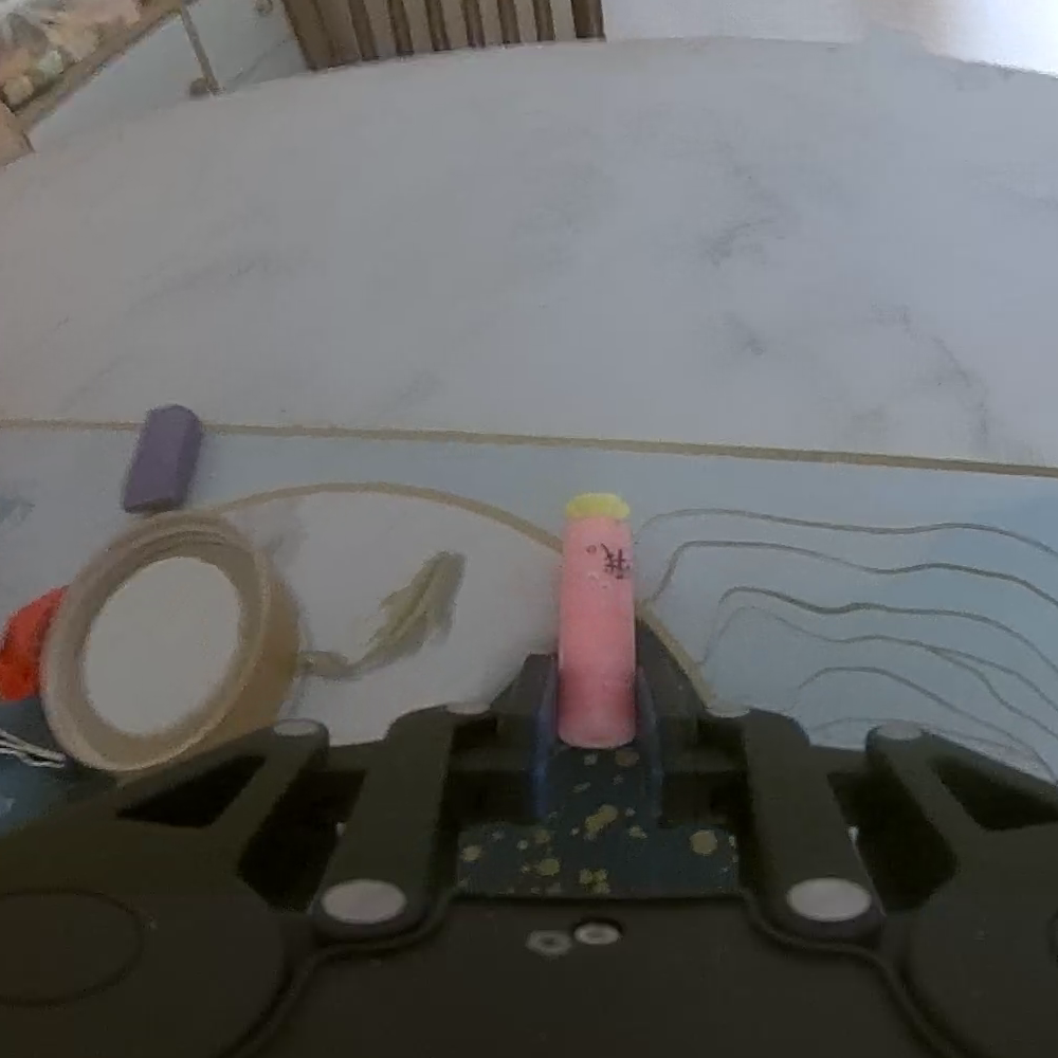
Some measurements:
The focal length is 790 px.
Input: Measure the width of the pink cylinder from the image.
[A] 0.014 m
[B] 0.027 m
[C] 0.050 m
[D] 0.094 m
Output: A
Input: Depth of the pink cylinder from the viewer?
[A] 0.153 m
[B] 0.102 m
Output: A
